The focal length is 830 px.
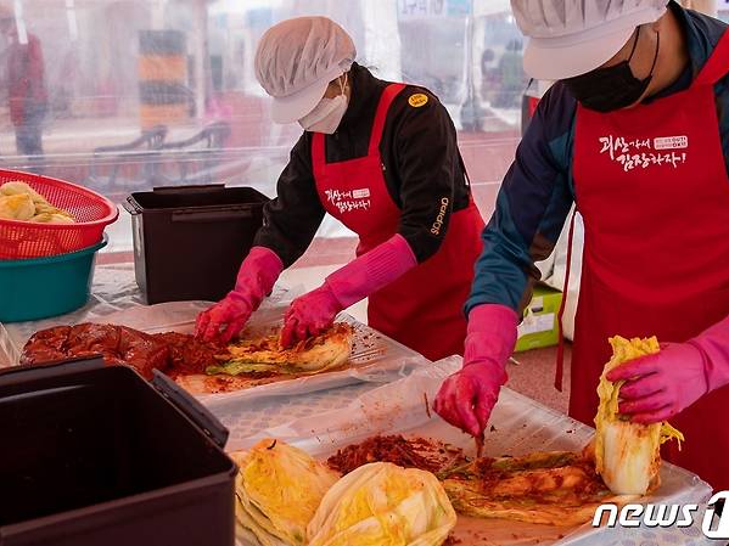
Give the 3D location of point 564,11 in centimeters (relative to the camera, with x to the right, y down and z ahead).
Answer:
(45, -59, 185)

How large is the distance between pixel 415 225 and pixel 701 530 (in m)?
1.38

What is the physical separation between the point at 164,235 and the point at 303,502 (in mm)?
1551

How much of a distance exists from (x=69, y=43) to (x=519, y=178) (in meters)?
3.15

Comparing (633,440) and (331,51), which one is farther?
(331,51)

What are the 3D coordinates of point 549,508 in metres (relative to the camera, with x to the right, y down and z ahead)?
(0.36, 0.46, 1.62)

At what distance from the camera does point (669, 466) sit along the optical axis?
1737 millimetres

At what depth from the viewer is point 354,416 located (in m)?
2.01

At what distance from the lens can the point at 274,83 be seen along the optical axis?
2752 mm

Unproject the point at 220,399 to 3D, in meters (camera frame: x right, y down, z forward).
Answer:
(-0.37, 0.33, 2.14)

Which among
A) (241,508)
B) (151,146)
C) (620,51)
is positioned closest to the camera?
(241,508)

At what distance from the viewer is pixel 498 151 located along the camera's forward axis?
19.2 ft

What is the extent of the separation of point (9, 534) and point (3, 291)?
7.03 ft

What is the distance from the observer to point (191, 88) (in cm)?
481

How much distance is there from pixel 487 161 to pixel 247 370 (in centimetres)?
379

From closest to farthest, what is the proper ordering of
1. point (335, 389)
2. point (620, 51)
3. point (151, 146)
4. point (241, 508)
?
point (241, 508), point (620, 51), point (335, 389), point (151, 146)

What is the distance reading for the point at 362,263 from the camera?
265 cm

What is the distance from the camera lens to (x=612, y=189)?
2.14 m

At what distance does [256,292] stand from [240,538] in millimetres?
1338

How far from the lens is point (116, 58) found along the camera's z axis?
4.61 meters

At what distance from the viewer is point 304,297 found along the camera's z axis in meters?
2.59

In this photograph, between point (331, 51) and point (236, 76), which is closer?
point (331, 51)

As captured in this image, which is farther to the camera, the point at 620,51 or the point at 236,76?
the point at 236,76
